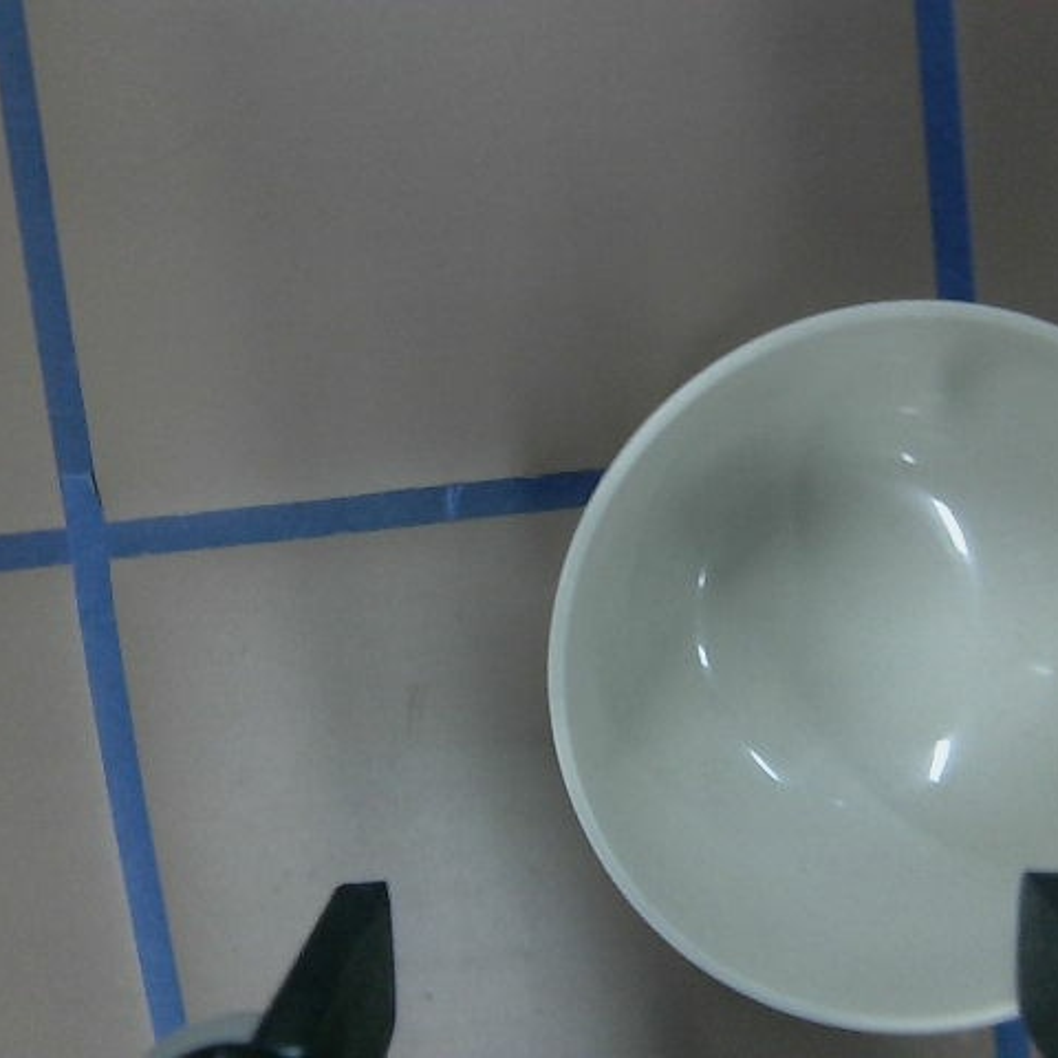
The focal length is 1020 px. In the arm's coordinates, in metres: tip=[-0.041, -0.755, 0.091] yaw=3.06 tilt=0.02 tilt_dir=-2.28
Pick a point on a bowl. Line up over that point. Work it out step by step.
Bowl: at (918, 627)
Spot straight below the gripper: (669, 742)
Error right in the image ~ 0.062 m
Error up in the image ~ 0.025 m
Image right, in the arm's axes = (cos(yaw), sin(yaw)) = (cos(3.06), sin(3.06)) = (-0.997, 0.082)
Image up, in the arm's axes = (-sin(yaw), cos(yaw)) = (-0.082, -0.997)
Move = error right * image right + error up * image up = 0.062 * (-0.997, 0.082) + 0.025 * (-0.082, -0.997) = (-0.064, -0.020) m
Target = tip + move = (-0.041, -0.755) + (-0.064, -0.020) = (-0.105, -0.775) m
Length of the move = sqrt((-0.064)**2 + (-0.020)**2) = 0.067 m
Lined up before moving (within 0.02 m)? 0.067 >= 0.02, so no
